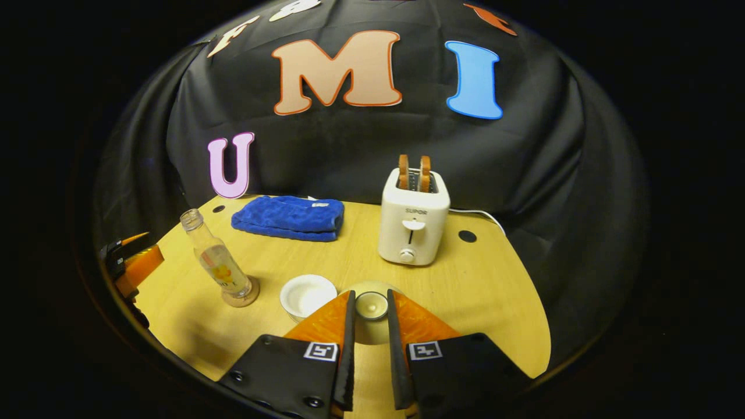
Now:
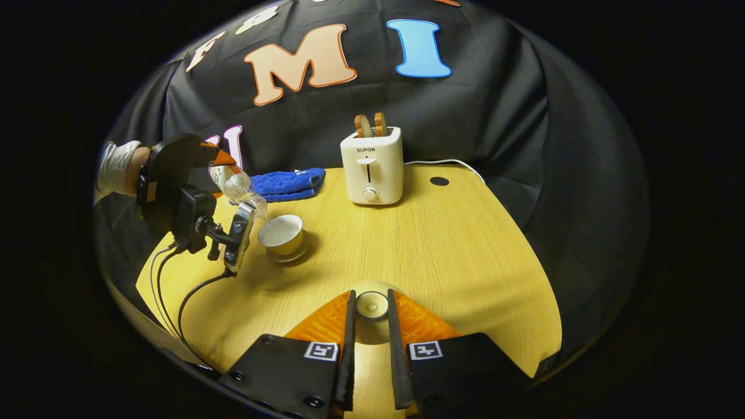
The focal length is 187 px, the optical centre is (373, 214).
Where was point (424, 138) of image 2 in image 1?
[459, 186]
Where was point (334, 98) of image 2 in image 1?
[370, 122]
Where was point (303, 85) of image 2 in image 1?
[337, 99]
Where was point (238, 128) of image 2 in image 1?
[251, 135]
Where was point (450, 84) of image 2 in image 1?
[498, 129]
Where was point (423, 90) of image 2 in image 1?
[469, 131]
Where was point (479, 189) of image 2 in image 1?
[503, 247]
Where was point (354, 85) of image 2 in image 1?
[396, 112]
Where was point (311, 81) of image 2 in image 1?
[346, 97]
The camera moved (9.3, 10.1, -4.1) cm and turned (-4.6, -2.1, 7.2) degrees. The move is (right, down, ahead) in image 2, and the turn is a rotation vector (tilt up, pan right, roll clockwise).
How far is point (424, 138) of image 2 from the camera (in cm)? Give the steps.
Match in image 1: (459, 186)
Lens distortion: too large to triangulate
Estimated depth ≈ 52.6 cm
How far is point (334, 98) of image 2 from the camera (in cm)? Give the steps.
Match in image 1: (370, 122)
Lens distortion: too large to triangulate
Estimated depth ≈ 48.4 cm
